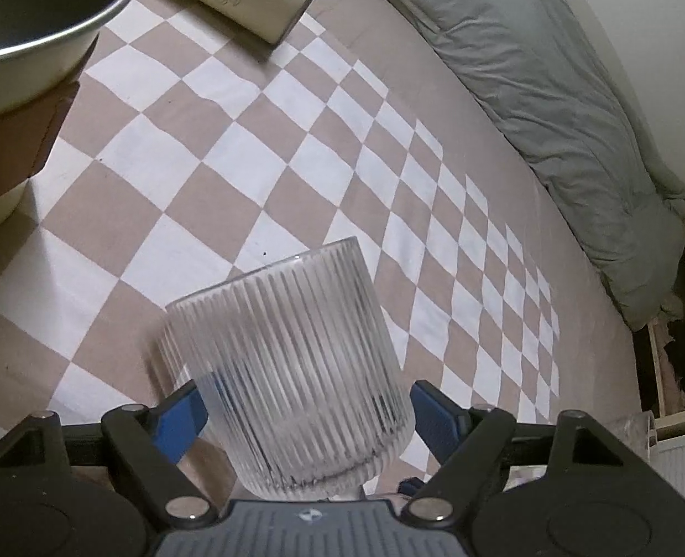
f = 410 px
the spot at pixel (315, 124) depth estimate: 26 cm.
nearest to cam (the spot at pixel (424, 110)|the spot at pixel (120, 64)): The spot at pixel (120, 64).
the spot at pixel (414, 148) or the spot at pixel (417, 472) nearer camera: The spot at pixel (417, 472).
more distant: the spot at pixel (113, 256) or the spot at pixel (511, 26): The spot at pixel (511, 26).
